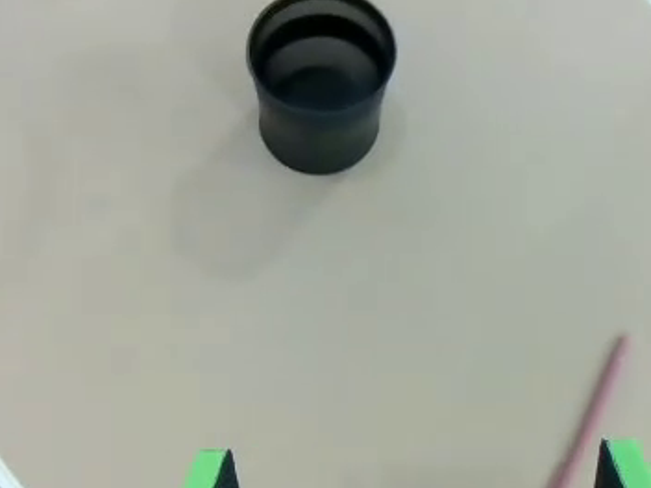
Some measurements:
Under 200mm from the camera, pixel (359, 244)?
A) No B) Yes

A

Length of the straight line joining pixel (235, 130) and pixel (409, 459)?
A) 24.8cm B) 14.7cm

A

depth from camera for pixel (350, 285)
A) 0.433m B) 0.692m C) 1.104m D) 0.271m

A

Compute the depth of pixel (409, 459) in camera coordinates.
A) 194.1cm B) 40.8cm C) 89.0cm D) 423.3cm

B

